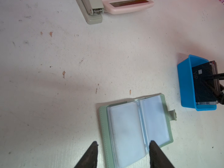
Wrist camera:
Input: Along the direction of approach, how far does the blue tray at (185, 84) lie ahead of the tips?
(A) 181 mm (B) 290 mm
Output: (A)
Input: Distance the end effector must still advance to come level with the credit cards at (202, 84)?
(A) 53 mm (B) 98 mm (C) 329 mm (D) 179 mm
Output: (D)
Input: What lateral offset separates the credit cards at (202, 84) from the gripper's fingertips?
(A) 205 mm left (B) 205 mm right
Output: (B)
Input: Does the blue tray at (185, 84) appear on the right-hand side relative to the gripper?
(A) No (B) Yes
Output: (B)
